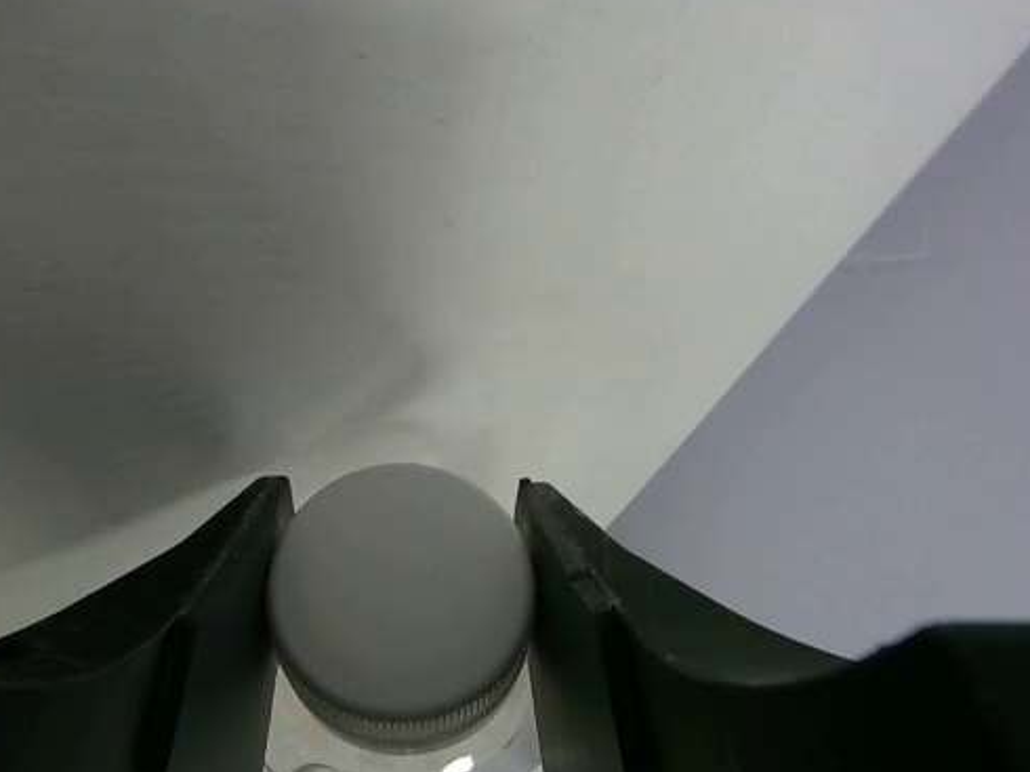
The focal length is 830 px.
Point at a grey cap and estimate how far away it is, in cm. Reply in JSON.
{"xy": [402, 569], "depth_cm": 11.8}
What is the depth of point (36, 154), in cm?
8.3
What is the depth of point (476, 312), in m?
0.17
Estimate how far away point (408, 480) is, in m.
0.13
